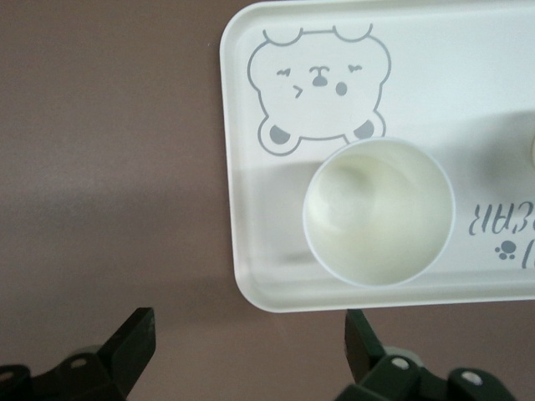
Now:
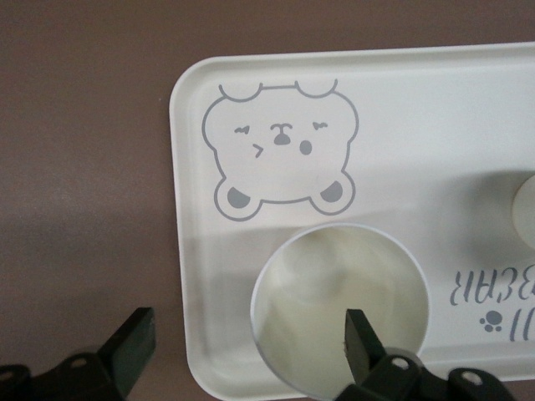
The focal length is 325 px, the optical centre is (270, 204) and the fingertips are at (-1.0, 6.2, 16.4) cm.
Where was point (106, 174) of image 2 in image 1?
[162, 113]
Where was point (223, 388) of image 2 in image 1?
[267, 301]
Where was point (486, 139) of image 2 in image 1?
[509, 81]
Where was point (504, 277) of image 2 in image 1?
[520, 211]
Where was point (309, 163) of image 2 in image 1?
[344, 103]
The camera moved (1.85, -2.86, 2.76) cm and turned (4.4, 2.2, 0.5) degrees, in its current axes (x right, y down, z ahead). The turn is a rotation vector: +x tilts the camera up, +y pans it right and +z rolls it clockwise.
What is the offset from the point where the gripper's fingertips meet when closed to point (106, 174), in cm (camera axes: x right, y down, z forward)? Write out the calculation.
Match in image 1: (162, 113)
Lens distortion: small
With the camera's turn undone = (162, 113) rotated by (-4.4, -2.2, -0.5) degrees = (149, 139)
Shift in x = 149 − 106 = 43 px
Pixels from centre = 149 − 270 = -121 px
Depth = (focal length × move right − pixels from centre × move ahead) ÷ shift = (325 × 1.85 − (-121) × 2.76) ÷ 43 = (601.25 − (-333.96)) ÷ 43 = 935.21 ÷ 43 = 21.7 cm
Right of the camera = (x − centre x) × depth ÷ focal length = (106 − 270) × 21.7 ÷ 325 = -11.0 cm
Down from the camera = (y − centre y) × depth ÷ focal length = (174 − 204) × 21.7 ÷ 325 = -2.0 cm
From the fingertips = (right, down, depth) − fingertips = (-11.0, -2.0, 21.7) − (-1.0, 6.2, 16.4) = (-10.0, -8.2, 5.3) cm
If I closed now, would that point be between the fingertips? no
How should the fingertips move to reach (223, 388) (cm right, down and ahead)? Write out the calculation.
Match in image 1: (267, 301)
Lens distortion: small
With the camera's turn undone = (267, 301) rotated by (-4.4, -2.2, -0.5) degrees = (255, 329)
Shift in y = 329 − 388 = -59 px
Pixels from centre = 329 − 204 = 125 px
Depth = (focal length × move down − pixels from centre × move ahead) ÷ shift = (325 × (-2.86) − 125 × 2.76) ÷ (-59) = (-929.5 − 345) ÷ (-59) = -1274.5 ÷ (-59) = 21.6 cm
Right of the camera ≈ -3.1 cm
Down from the camera ≈ 12.4 cm
From the fingertips = (right, down, depth) − fingertips = (-3.1, 12.4, 21.6) − (-1.0, 6.2, 16.4) = (-2.1, 6.2, 5.2) cm
If I closed now, would that point be between the fingertips? no
